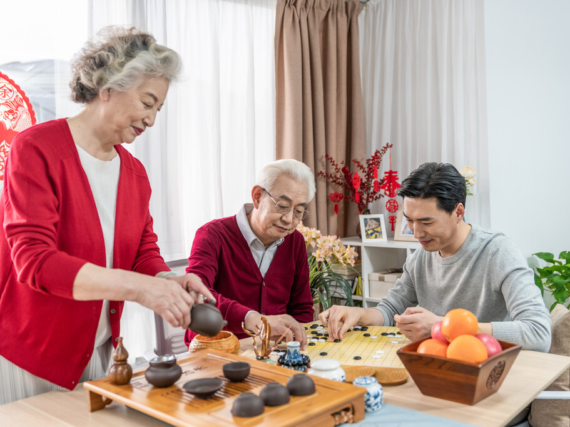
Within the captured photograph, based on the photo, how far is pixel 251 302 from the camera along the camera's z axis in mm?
2171

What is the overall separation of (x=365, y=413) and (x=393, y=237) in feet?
8.22

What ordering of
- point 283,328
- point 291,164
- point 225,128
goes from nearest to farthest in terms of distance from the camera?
point 283,328
point 291,164
point 225,128

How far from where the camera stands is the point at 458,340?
120cm

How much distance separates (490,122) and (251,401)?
9.09ft

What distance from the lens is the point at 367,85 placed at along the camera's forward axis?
3953 millimetres

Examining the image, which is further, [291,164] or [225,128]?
[225,128]

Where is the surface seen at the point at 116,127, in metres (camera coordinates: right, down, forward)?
(-0.45, -0.23, 1.41)

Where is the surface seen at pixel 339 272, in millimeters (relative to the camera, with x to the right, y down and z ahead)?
(369, 399, 3568)

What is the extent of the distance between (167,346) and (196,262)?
429 millimetres

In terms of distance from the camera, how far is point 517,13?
11.5ft

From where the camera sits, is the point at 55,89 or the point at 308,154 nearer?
the point at 55,89

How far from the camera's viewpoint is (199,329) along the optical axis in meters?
1.21

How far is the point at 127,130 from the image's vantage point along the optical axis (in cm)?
142

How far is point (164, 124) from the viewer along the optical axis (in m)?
2.94

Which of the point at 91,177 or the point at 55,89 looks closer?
the point at 91,177

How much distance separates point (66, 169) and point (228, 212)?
198cm

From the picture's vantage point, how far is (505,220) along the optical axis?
335 centimetres

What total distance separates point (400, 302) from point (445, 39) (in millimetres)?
2080

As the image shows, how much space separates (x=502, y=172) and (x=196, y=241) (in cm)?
216

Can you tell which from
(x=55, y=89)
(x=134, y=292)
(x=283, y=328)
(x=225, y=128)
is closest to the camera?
(x=134, y=292)

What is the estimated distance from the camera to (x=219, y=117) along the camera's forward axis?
124 inches

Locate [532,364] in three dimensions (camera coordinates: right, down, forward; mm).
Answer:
(697, 426, 1486)
